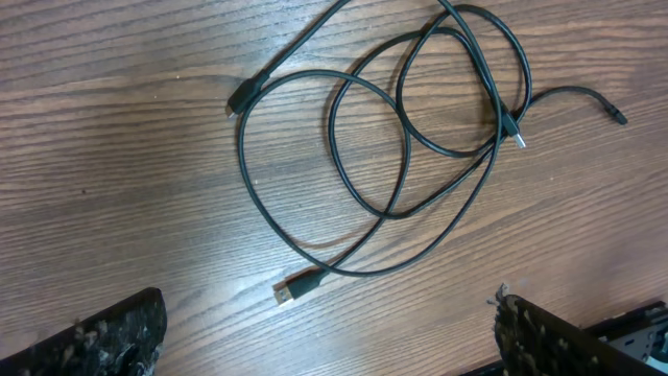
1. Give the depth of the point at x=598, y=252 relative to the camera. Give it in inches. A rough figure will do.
16 in
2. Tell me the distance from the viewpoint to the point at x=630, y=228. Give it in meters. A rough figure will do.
0.40 m
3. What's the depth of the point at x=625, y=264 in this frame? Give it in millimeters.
417 mm
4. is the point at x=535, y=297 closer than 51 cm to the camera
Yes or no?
yes
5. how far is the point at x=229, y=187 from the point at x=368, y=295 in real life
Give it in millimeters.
166 mm
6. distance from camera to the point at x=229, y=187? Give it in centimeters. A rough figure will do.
25 cm
